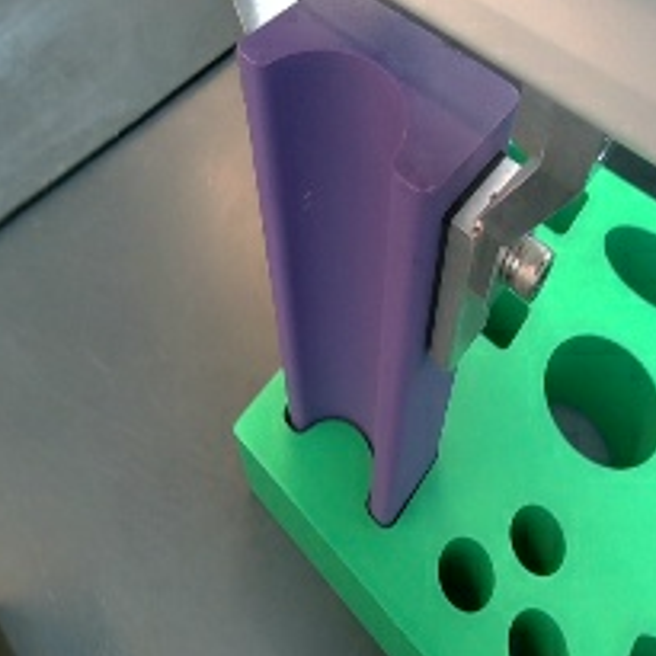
Query: Tell me the distance between the camera and point (136, 20). Report lengths in centimetres. A rough figure will do.
Result: approx. 38 cm
Query: Tell me the distance between the camera and point (11, 580). Report lengths in centimetres. A rough figure will do.
Result: approx. 23 cm
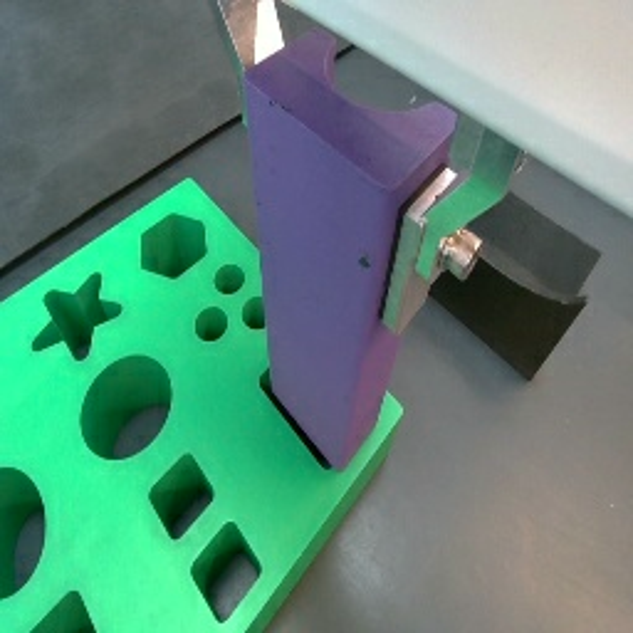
Query: Tell me the distance between the camera and point (354, 347). Report lengths in centimetres. A rough figure will do.
Result: approx. 14 cm
Query: Tell me the distance between the camera and point (572, 164). Report lengths in centimetres. A rough figure will do.
Result: approx. 6 cm
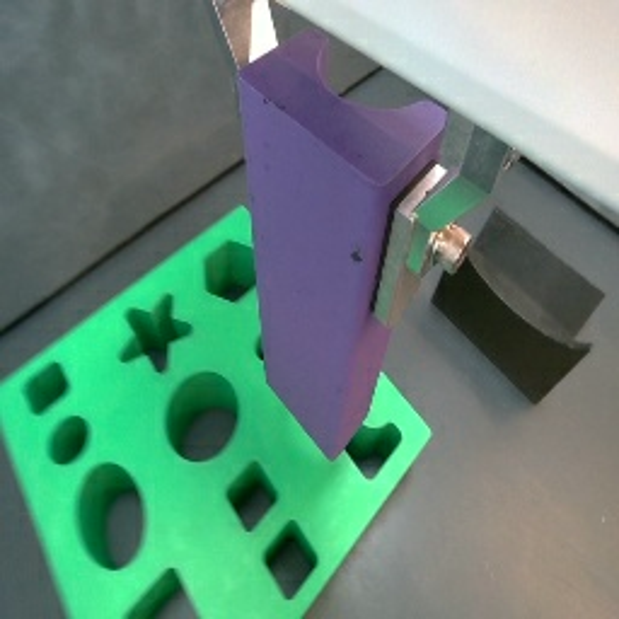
Query: Tell me the distance between the camera and point (375, 305). Report lengths in centimetres. A rough figure will do.
Result: approx. 14 cm
Query: Tell me the distance between the camera and point (521, 567). Report lengths in centimetres. A rough figure will do.
Result: approx. 28 cm
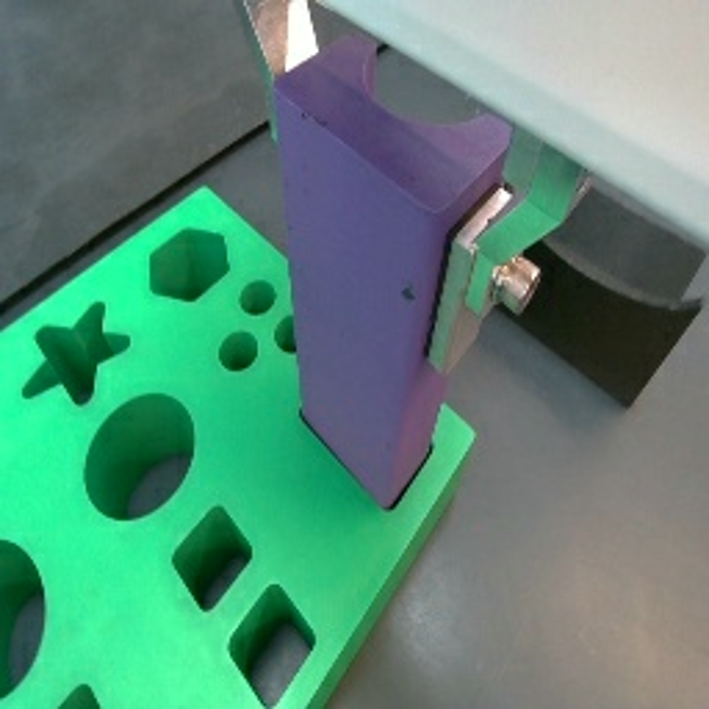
Query: Tell me the distance between the camera and point (422, 649). Report lengths in centimetres. A rough figure will do.
Result: approx. 21 cm
Query: Tell me the distance between the camera and point (167, 627). Report lengths in centimetres. A rough figure will do.
Result: approx. 17 cm
